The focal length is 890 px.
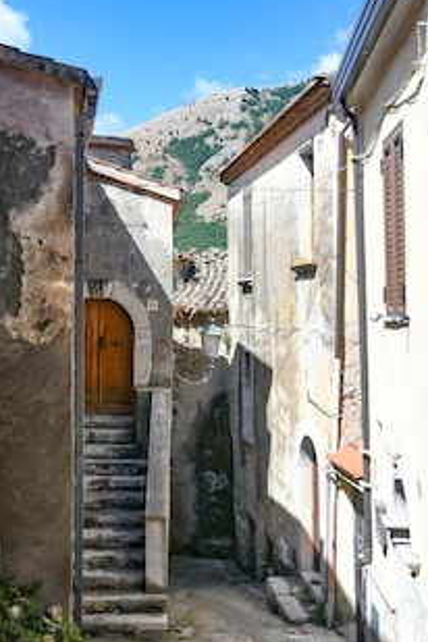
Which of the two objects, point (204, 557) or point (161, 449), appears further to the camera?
point (204, 557)

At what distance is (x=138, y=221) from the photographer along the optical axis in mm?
14961

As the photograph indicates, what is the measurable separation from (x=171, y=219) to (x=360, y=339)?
584cm

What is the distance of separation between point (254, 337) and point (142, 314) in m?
2.63

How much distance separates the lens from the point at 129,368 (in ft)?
51.1

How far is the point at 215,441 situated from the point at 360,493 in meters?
8.93

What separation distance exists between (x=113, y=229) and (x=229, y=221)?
5170mm

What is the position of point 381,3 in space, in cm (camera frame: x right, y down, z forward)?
(135, -256, 710)

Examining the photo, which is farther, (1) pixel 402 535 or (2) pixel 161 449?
(2) pixel 161 449

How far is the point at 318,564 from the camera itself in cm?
1352

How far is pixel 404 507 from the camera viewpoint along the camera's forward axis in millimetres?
8244

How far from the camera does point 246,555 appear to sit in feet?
58.0

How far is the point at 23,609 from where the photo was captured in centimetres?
896

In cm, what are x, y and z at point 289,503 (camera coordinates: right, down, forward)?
(115, 281, 1450)

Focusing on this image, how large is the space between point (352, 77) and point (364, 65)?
51cm

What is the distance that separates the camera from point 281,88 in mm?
70142

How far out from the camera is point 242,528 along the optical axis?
58.8ft

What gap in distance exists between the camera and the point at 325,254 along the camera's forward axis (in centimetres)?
1223

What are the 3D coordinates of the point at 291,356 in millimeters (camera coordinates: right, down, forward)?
(1209, 530, 14387)

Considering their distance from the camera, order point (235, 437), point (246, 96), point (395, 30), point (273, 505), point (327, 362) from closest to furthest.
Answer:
point (395, 30) < point (327, 362) < point (273, 505) < point (235, 437) < point (246, 96)

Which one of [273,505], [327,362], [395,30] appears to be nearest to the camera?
[395,30]

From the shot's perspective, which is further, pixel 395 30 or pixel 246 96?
pixel 246 96

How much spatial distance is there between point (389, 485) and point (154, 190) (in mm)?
7562
